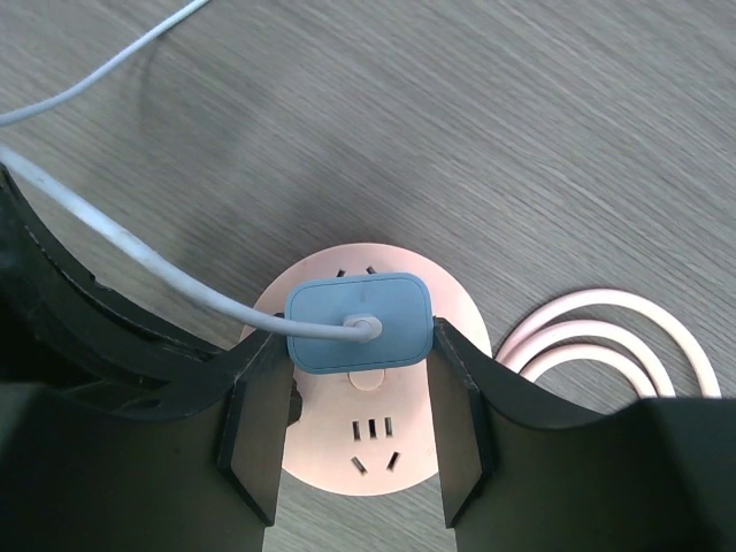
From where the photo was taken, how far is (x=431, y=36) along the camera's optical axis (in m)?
0.204

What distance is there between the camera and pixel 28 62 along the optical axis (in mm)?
189

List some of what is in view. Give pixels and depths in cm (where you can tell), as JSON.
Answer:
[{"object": "light blue plug", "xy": [357, 326], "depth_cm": 12.6}, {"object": "round pink socket", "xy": [380, 455], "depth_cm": 18.1}, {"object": "white cable", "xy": [138, 259]}]

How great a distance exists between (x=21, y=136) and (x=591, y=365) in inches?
10.79

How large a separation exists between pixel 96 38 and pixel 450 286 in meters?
0.184

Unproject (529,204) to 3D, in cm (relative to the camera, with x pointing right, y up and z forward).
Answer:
(7.4, 3.3, 20.9)

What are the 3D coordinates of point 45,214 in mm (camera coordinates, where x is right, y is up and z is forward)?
(-139, 26, 191)

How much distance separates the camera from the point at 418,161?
0.670ft

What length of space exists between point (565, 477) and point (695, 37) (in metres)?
0.252

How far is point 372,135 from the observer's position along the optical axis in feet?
0.663

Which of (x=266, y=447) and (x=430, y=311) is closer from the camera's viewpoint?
(x=266, y=447)

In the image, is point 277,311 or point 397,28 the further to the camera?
point 397,28

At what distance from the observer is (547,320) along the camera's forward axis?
8.20 inches

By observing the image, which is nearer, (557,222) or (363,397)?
(363,397)

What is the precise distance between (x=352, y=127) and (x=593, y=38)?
12.2 centimetres

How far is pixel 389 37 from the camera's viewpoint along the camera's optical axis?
202 millimetres

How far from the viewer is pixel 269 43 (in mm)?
198

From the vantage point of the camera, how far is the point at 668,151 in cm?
21.4
